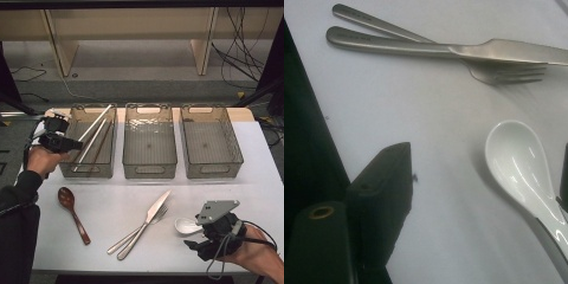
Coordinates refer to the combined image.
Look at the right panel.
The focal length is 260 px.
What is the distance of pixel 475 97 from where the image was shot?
204 mm

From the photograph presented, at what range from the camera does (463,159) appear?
18.8 cm

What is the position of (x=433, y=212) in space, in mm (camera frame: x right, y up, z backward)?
(6, -48, -176)

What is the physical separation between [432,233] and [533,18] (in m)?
0.211

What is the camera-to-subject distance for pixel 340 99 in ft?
0.684

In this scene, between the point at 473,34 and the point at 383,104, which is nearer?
the point at 383,104

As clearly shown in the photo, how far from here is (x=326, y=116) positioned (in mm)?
204

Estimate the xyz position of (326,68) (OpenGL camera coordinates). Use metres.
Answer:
(-0.078, 0.059, -0.219)

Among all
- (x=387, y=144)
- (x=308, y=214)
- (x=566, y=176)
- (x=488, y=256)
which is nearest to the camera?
(x=308, y=214)

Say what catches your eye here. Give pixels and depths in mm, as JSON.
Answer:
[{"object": "white ceramic spoon", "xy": [521, 172], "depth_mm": 170}]

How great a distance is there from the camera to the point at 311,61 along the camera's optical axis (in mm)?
222

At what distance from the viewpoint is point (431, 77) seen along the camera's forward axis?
212mm

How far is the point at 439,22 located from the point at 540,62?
0.320ft

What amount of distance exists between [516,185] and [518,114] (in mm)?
61

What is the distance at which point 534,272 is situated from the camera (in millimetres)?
159

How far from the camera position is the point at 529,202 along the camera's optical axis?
163 mm

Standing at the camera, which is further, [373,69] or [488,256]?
[373,69]

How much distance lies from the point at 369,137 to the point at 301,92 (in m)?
0.109
